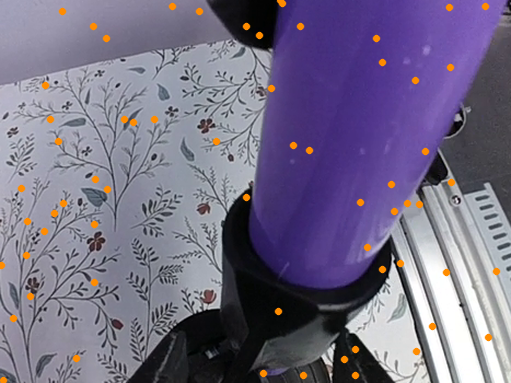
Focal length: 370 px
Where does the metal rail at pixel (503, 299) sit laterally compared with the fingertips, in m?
0.215m to the right, more or less.
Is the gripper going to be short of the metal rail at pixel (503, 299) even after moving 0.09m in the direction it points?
yes
